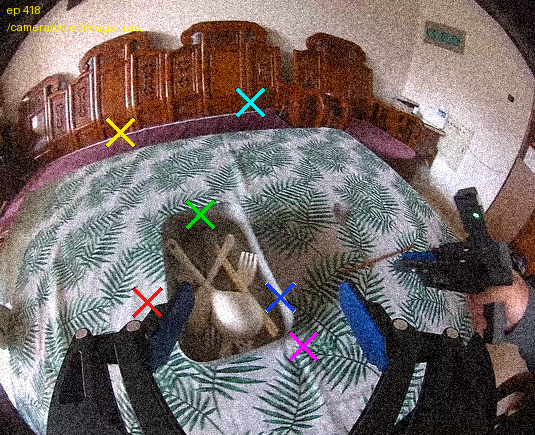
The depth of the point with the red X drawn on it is 9 inches.
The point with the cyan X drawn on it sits 43 inches from the camera.
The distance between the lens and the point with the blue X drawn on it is 9 inches.
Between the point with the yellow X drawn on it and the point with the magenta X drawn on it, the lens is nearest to the point with the magenta X drawn on it.
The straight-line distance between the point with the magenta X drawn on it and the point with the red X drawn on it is 9 inches.
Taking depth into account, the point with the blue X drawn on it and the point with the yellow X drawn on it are 53 inches apart.
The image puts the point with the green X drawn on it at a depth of 12 inches.
